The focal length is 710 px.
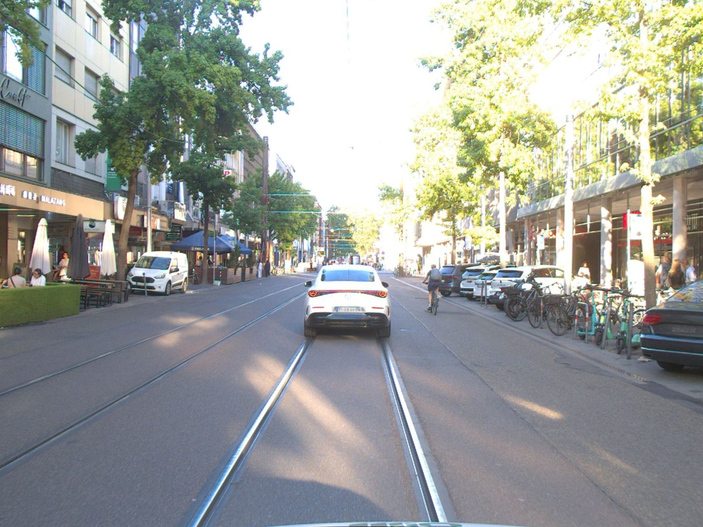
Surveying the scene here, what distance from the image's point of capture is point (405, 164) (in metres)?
44.9

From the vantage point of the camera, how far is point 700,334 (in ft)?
33.8

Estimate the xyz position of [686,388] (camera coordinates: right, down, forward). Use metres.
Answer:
(4.75, 1.68, 9.95)

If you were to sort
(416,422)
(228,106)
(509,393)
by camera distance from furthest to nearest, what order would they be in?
(228,106) > (509,393) > (416,422)

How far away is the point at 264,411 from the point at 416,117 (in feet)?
125

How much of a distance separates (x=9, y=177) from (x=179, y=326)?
557 inches

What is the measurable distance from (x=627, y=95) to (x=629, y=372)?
5.15m

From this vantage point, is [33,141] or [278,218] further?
[278,218]

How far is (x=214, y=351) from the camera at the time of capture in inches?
485

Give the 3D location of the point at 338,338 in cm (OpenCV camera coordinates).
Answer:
(-26, 145, 1427)

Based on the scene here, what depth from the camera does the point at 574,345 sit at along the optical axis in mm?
14813

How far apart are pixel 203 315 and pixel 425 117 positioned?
26.1 m

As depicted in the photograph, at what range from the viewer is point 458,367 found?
10.7 m

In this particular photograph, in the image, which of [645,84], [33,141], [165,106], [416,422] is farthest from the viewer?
[33,141]

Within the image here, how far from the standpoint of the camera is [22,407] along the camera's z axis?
7.47 metres

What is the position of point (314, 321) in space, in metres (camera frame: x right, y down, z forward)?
(-0.71, 1.07, 13.89)

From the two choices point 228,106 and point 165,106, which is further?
point 228,106

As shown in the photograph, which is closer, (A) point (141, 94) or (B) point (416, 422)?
(B) point (416, 422)

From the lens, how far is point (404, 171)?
1752 inches

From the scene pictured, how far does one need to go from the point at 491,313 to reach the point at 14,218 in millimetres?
18519

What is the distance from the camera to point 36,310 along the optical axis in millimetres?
17995

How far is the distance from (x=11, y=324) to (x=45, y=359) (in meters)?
6.41

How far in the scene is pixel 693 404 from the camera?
8554 millimetres
